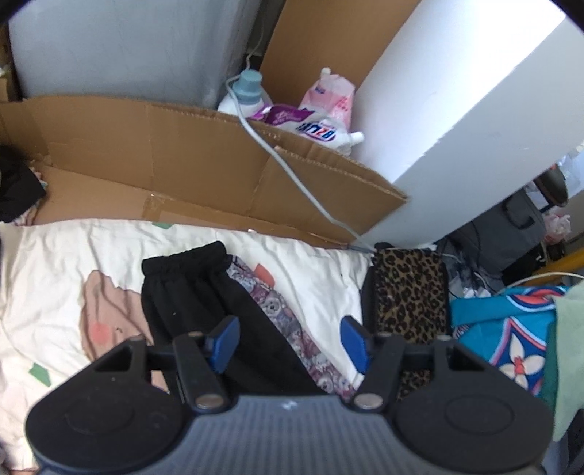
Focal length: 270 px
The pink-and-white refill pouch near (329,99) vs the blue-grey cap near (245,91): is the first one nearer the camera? no
